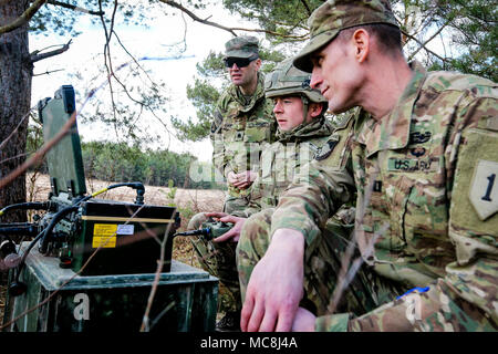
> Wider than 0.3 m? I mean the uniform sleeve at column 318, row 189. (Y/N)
N
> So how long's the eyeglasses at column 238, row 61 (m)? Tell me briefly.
0.17 m or so.
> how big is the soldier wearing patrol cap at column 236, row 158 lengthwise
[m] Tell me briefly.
1.54 m or so.
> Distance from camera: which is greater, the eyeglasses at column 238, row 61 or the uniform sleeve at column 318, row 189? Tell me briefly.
The eyeglasses, by depth.
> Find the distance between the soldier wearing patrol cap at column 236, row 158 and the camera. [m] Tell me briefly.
3.05 m or so.
